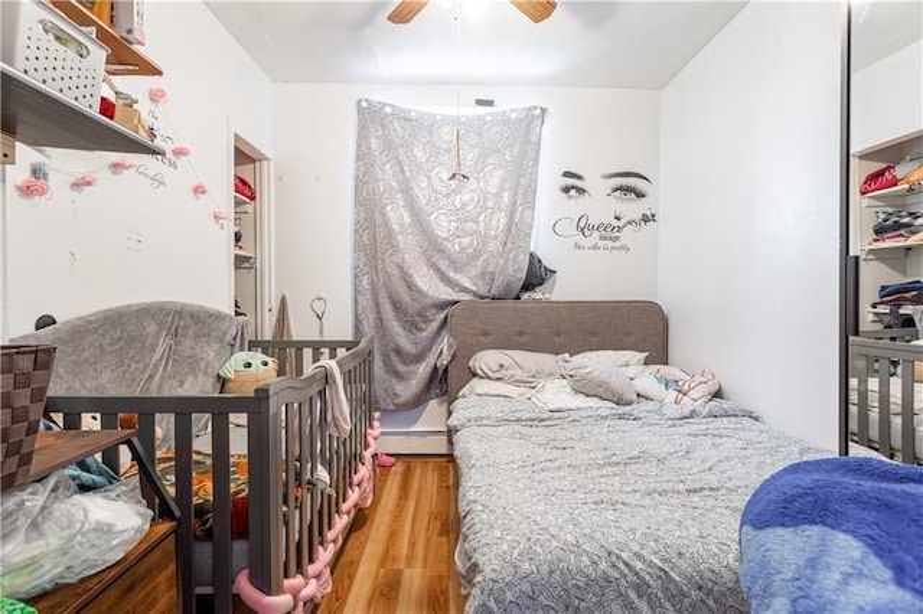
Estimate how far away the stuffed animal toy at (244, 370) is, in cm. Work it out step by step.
Endpoints: (218, 373), (277, 373)
Real size ≈ 27.8 cm
Size in pixels = 277 - 218 = 59 px
Focal length ≈ 480 px
Distance from the camera = focal length · real size / size in pixels = 480 · 27.8 / 59 = 226.2 cm
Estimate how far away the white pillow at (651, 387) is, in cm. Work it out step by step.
Endpoints: (634, 387), (664, 387)
Real size ≈ 15.9 cm
Size in pixels = 664 - 634 = 30 px
Distance from the camera = focal length · real size / size in pixels = 480 · 15.9 / 30 = 254.4 cm
